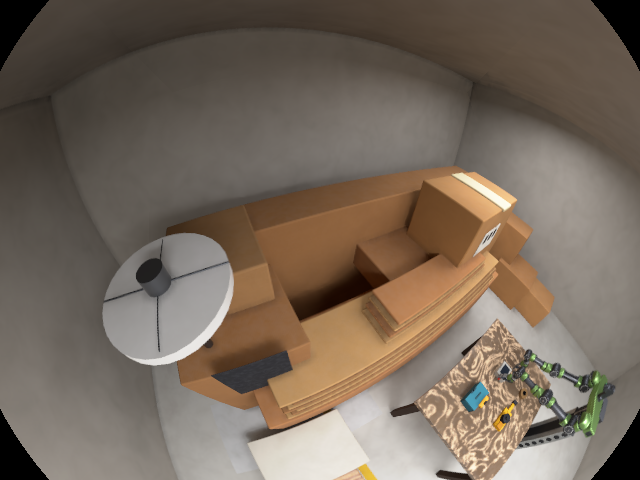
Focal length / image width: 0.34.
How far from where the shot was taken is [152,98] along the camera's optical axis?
3.981ft

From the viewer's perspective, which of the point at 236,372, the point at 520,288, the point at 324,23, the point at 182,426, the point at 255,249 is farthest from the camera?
the point at 520,288

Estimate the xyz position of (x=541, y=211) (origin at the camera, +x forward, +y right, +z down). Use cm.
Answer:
(233.9, 381.1, -49.0)

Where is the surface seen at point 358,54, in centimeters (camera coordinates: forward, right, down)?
(177.4, 42.6, -205.3)

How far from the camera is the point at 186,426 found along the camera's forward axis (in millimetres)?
1365

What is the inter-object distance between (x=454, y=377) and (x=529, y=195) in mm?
3412

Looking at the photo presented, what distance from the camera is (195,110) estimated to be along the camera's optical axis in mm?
1503

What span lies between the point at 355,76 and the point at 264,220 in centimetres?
192.8

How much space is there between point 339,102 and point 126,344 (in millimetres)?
2637

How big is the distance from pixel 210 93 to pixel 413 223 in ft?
7.507

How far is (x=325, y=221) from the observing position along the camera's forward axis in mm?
1650

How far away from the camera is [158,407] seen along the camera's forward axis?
4.696ft

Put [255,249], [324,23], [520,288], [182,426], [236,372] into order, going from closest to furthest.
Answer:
[236,372] < [255,249] < [324,23] < [182,426] < [520,288]

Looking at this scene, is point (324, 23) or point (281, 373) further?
point (324, 23)

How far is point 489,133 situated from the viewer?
2.837 m

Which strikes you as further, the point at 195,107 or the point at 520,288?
the point at 520,288

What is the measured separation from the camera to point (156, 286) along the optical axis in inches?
23.13

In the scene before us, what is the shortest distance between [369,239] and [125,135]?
2573 mm

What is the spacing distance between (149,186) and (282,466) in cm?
287.7

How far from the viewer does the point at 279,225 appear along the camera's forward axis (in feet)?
4.833

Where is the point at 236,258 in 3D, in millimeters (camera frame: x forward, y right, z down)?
(1083, -437, 97)

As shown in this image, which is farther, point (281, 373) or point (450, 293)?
point (450, 293)

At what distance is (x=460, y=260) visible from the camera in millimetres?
1591
